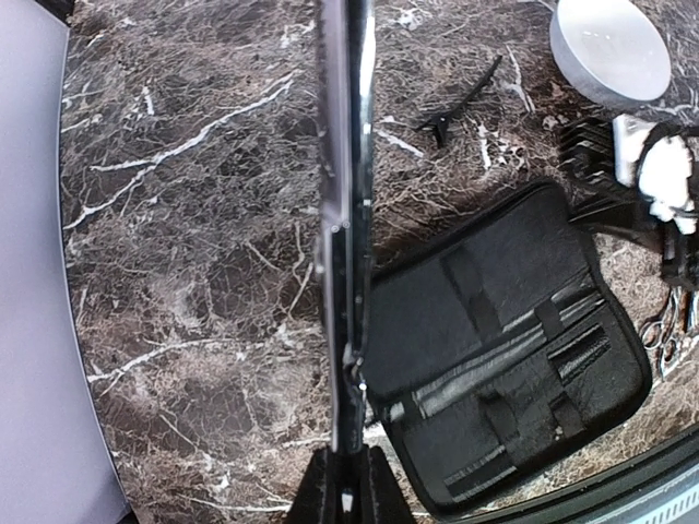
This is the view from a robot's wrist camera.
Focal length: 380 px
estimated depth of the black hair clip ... 11 inches
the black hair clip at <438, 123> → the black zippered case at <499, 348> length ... 7 inches
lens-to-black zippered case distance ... 11 inches
